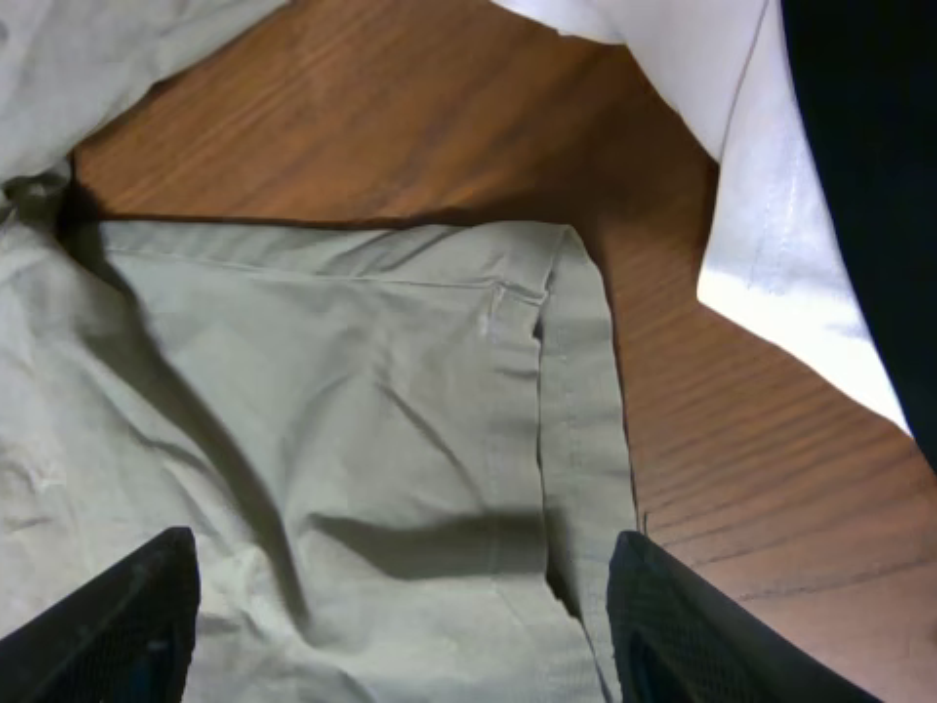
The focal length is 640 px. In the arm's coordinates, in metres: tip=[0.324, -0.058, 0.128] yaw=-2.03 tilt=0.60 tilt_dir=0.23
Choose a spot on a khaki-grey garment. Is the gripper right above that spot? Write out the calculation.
Khaki-grey garment: at (317, 393)
Spot straight below the gripper: (561, 456)
Gap right in the image ~ -0.100 m
Gap up in the image ~ 0.020 m
Image right, in the arm's axes = (cos(yaw), sin(yaw)) = (cos(-2.03), sin(-2.03)) = (-0.443, -0.896)
Image up, in the arm's axes = (-sin(yaw), cos(yaw)) = (0.896, -0.443)
Move = gap right * image right + gap up * image up = -0.100 * (-0.443, -0.896) + 0.020 * (0.896, -0.443) = (0.062, 0.081) m
Target = tip + move = (0.324, -0.058) + (0.062, 0.081) = (0.386, 0.023) m
Distance to move = sqrt(0.062**2 + 0.081**2) = 0.102 m
Lined up (within 0.02 m)? 0.102 >= 0.02, so no
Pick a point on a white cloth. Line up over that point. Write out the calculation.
White cloth: at (707, 41)
Spot straight below the gripper: (561, 456)
Gap right in the image ~ 0.047 m
Gap up in the image ~ 0.127 m
Image right, in the arm's axes = (cos(yaw), sin(yaw)) = (cos(-2.03), sin(-2.03)) = (-0.443, -0.896)
Image up, in the arm's axes = (-sin(yaw), cos(yaw)) = (0.896, -0.443)
Move = gap right * image right + gap up * image up = 0.047 * (-0.443, -0.896) + 0.127 * (0.896, -0.443) = (0.093, -0.098) m
Target = tip + move = (0.324, -0.058) + (0.093, -0.098) = (0.417, -0.156) m
Distance to move = sqrt(0.093**2 + (-0.098)**2) = 0.135 m
Already lined up (within 0.02 m)? 0.135 >= 0.02, so no
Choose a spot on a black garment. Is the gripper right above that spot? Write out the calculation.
Black garment: at (910, 69)
Spot straight below the gripper: (561, 456)
Gap right in the image ~ 0.090 m
Gap up in the image ~ 0.105 m
Image right, in the arm's axes = (cos(yaw), sin(yaw)) = (cos(-2.03), sin(-2.03)) = (-0.443, -0.896)
Image up, in the arm's axes = (-sin(yaw), cos(yaw)) = (0.896, -0.443)
Move = gap right * image right + gap up * image up = 0.090 * (-0.443, -0.896) + 0.105 * (0.896, -0.443) = (0.054, -0.127) m
Target = tip + move = (0.324, -0.058) + (0.054, -0.127) = (0.378, -0.185) m
Distance to move = sqrt(0.054**2 + (-0.127)**2) = 0.138 m
Lined up (within 0.02 m)? 0.138 >= 0.02, so no
